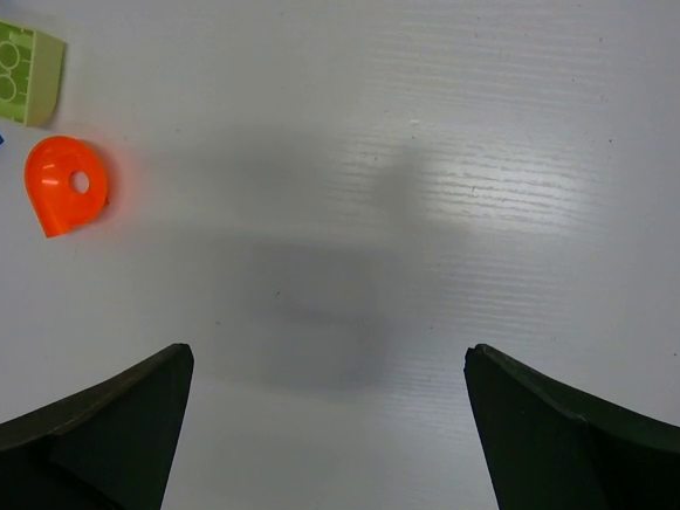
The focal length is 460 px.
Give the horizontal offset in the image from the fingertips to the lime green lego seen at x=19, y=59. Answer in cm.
15.5 centimetres left
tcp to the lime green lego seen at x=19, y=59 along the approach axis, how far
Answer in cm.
15.7 centimetres
